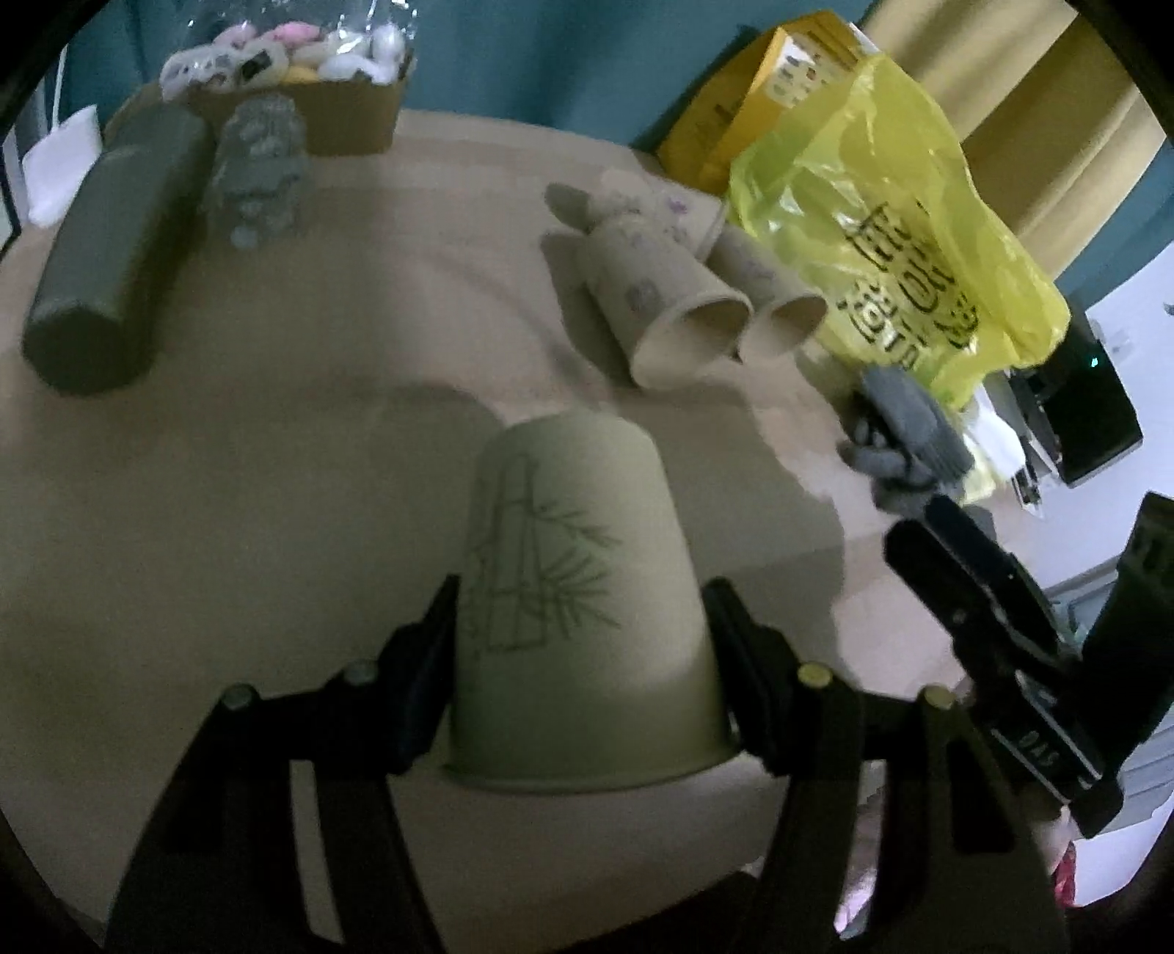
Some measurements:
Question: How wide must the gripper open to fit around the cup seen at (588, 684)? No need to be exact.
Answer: Approx. 5 centimeters.

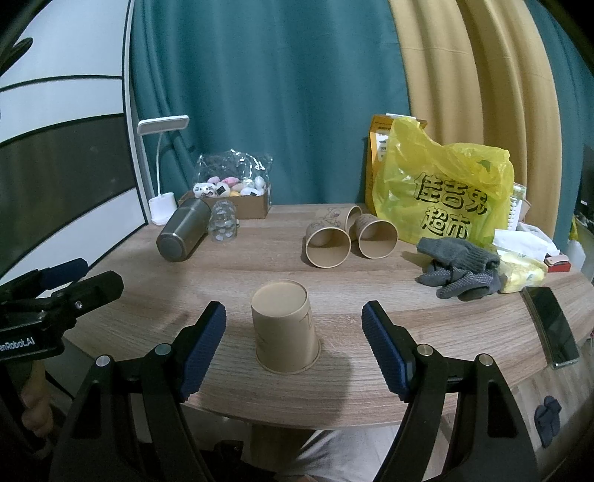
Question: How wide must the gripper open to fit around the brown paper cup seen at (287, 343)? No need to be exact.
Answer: Approx. 5 centimeters.

